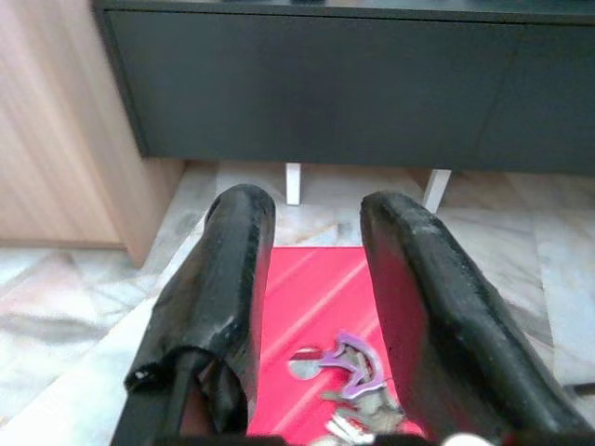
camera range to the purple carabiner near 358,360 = 29.4 centimetres
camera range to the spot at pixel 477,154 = 86.6 centimetres
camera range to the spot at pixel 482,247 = 100.8 centimetres
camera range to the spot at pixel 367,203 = 10.0 centimetres
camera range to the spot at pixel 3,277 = 91.5 centimetres
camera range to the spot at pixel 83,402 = 71.0 centimetres
